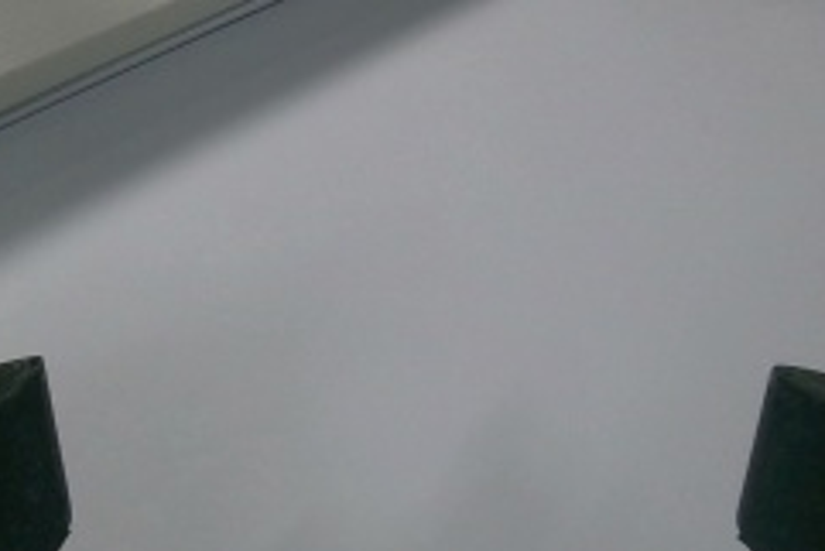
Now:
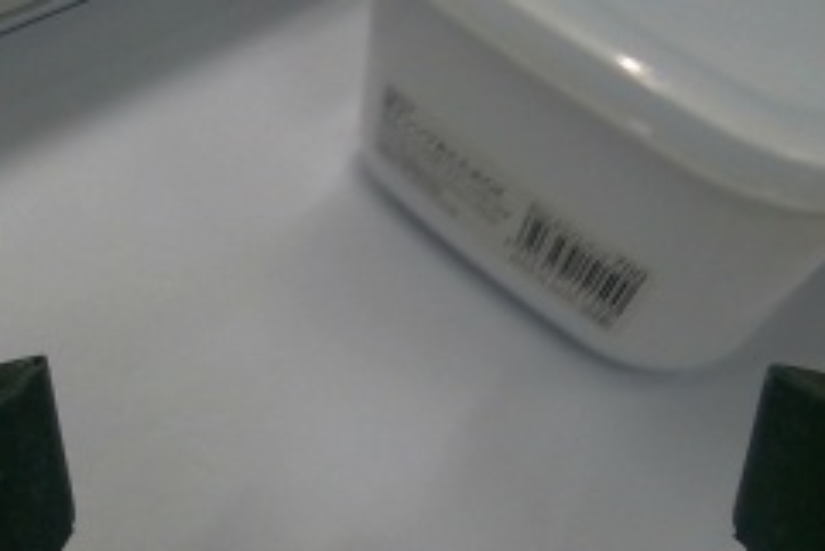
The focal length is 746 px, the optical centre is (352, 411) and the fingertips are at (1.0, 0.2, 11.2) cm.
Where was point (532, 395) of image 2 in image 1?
[558, 408]
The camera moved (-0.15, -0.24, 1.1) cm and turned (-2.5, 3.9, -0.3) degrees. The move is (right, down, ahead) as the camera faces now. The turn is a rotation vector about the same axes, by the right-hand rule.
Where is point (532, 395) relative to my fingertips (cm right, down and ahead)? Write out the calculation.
Same point in image 1: (558, 408)
Lens distortion: small, but the parallax is too slight for a reliable depth
Depth ≈ 15.8 cm
Right of the camera = (x - centre x) · depth / focal length = (532 - 352) · 15.8 / 746 = 3.8 cm
Down from the camera = (y - centre y) · depth / focal length = (395 - 411) · 15.8 / 746 = -0.3 cm
Offset = (right, down, depth) - fingertips = (3.8, -0.3, 15.8) - (1.0, 0.2, 11.2) = (2.8, -0.5, 4.6) cm
Between the fingers? no
